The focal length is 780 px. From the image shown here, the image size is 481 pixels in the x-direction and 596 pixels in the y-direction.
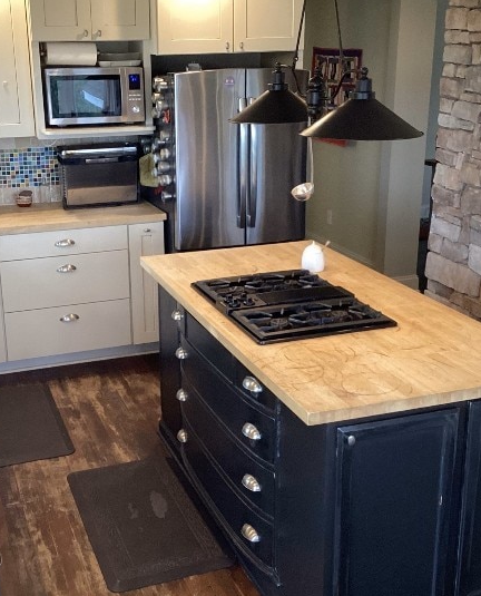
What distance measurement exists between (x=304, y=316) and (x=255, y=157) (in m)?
1.92

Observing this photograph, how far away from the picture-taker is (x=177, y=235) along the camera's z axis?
4542 mm

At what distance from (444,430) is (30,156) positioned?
341 centimetres

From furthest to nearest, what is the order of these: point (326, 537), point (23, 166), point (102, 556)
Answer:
point (23, 166) → point (102, 556) → point (326, 537)

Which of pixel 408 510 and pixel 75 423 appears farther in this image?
pixel 75 423

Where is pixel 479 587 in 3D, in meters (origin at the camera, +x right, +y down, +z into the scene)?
(0.77, 0.93, 2.61)

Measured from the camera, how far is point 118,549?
10.1 feet

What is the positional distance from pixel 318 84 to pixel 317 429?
4.08ft

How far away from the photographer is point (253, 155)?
14.9ft

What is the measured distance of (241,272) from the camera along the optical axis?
3.44 m

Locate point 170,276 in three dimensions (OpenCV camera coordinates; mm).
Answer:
(-300, -92, 3370)

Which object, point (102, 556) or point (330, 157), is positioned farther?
point (330, 157)

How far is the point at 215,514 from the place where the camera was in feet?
10.5

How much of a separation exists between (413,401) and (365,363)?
0.85 ft

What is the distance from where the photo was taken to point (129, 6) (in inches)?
173

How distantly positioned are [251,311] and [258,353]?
1.21ft

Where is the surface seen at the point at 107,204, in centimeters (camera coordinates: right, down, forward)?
(-83, -58, 482)

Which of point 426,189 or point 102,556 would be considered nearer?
point 102,556

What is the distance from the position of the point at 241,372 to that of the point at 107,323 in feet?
6.99

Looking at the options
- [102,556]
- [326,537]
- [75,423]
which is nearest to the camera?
[326,537]

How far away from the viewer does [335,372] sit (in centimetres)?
240

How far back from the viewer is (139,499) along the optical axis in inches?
134

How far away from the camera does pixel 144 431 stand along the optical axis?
13.1 ft
